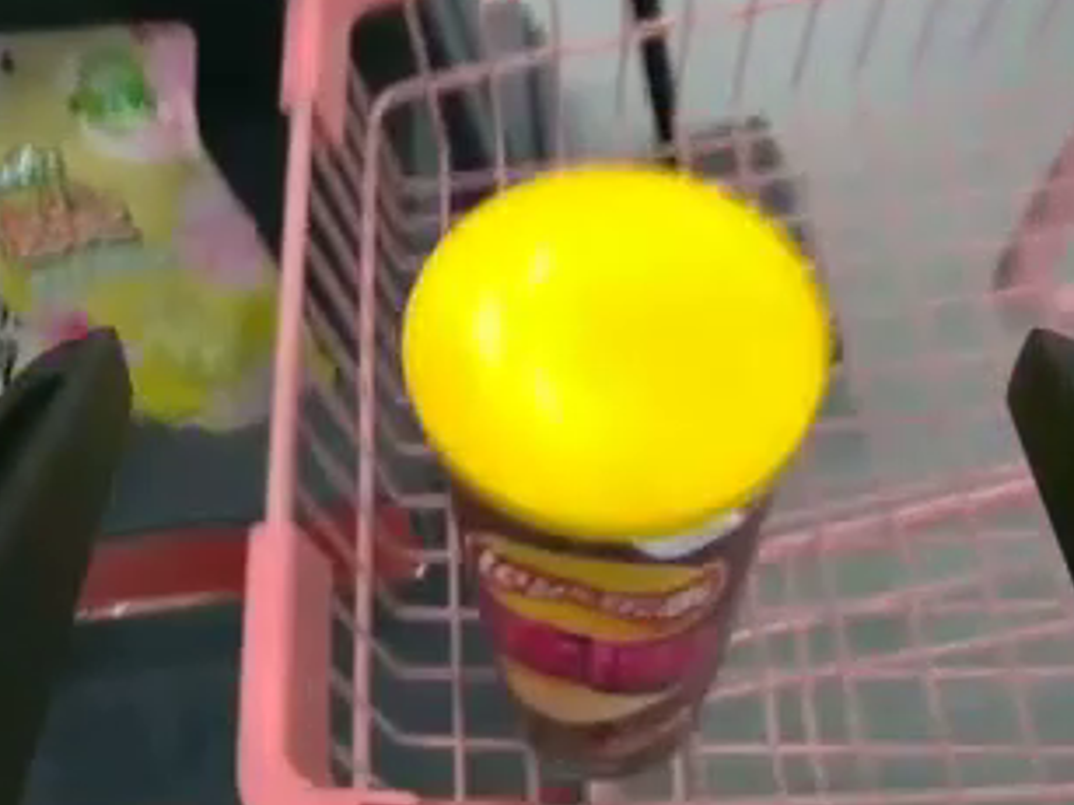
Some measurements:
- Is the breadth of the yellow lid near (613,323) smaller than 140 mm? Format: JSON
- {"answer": true}
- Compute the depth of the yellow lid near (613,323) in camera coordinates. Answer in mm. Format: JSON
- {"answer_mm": 174}
